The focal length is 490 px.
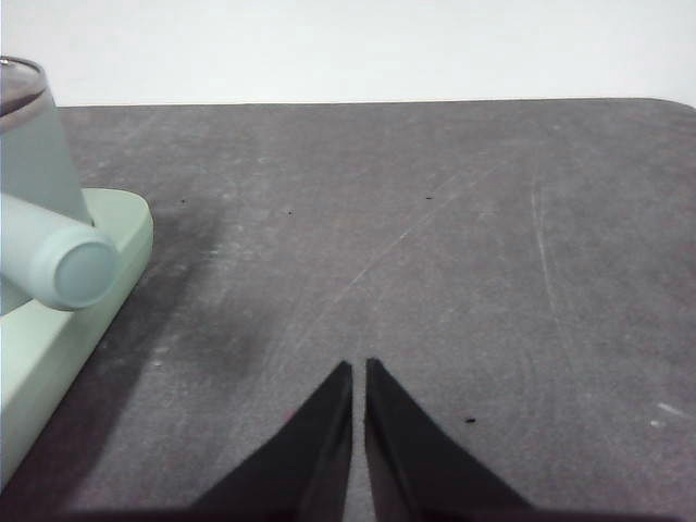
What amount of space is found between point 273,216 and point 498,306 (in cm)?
20.4

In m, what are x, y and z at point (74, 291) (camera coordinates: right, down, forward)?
(-0.097, 0.011, 0.170)

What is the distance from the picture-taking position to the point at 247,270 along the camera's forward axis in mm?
357

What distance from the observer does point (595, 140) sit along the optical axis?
1.814ft

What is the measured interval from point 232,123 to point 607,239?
452 millimetres

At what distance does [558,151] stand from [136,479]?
0.49 meters

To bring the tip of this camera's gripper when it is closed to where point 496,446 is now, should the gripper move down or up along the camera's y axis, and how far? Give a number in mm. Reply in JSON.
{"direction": "down", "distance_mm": 60}

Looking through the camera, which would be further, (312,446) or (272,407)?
(272,407)

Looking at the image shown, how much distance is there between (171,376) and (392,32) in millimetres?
526

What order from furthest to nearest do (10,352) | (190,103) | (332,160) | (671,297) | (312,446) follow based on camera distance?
(190,103)
(332,160)
(671,297)
(10,352)
(312,446)

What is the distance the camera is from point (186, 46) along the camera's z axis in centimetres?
64.8

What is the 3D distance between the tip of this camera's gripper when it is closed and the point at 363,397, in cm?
14.4

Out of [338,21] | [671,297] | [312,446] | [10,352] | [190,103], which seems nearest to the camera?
[312,446]

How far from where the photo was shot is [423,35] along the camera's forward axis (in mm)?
631

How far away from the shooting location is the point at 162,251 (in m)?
0.38

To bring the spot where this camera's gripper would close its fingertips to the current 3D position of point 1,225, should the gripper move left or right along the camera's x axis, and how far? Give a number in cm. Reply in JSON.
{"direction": "left", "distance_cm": 12.8}

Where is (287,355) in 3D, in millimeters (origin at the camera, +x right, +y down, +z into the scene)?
(-40, 56, 286)

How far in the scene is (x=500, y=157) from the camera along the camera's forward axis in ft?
1.70

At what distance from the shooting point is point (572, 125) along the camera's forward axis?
59.5 centimetres

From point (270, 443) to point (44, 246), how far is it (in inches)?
4.93

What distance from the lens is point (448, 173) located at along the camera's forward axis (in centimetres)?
48.9

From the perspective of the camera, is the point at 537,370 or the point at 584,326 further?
the point at 584,326

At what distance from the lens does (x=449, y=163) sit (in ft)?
1.66

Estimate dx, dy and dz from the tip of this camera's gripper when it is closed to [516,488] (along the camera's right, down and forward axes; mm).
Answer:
(69, 72, 94)

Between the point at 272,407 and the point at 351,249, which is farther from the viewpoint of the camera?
the point at 351,249

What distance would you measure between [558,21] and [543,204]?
1.067 ft

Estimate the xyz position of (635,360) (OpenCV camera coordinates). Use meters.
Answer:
(0.157, 0.057, 0.278)
